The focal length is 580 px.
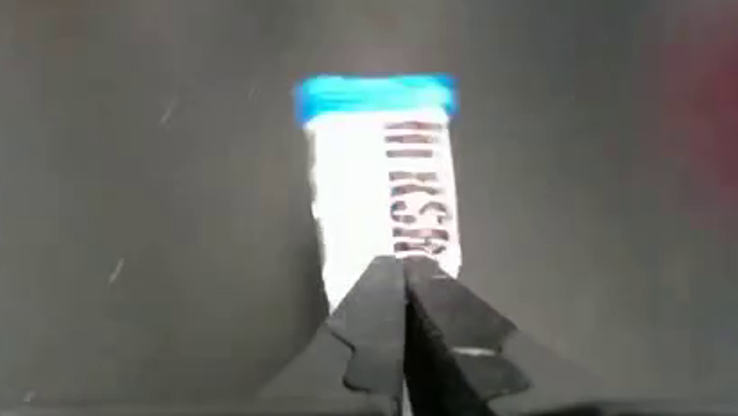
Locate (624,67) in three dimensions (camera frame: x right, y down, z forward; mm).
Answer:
(103, -57, 238)

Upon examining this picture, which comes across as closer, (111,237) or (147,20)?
(111,237)

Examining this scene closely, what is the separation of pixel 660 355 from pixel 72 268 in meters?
0.205

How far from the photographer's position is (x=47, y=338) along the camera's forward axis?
18.6cm

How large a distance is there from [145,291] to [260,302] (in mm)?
39

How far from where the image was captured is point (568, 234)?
0.218 meters

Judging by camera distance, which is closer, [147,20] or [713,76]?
[147,20]

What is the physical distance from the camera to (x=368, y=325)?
0.253 feet

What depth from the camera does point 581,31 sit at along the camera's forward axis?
240mm

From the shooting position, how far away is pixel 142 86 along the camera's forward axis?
21.1 centimetres

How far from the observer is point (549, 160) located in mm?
224

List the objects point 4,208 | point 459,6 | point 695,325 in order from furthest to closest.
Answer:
point 459,6, point 695,325, point 4,208

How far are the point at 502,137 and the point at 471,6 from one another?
0.057m

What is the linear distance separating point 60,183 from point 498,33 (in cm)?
17.6

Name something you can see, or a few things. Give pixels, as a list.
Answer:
- blue-and-white candy bar [382, 180]

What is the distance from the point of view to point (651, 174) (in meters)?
0.228

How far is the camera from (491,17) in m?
0.237

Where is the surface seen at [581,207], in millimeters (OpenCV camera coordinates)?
(79, -1, 221)
